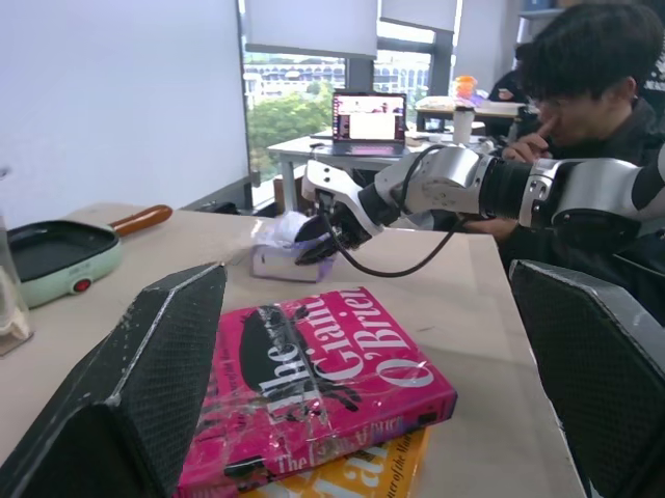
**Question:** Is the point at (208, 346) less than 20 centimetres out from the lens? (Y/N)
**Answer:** Y

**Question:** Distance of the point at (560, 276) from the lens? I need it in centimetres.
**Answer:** 8.3

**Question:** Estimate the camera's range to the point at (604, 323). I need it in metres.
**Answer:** 0.068

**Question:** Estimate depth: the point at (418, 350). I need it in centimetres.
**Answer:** 31.9

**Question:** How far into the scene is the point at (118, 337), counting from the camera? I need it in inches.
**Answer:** 2.5

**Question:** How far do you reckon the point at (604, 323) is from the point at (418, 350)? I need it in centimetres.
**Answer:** 26.0

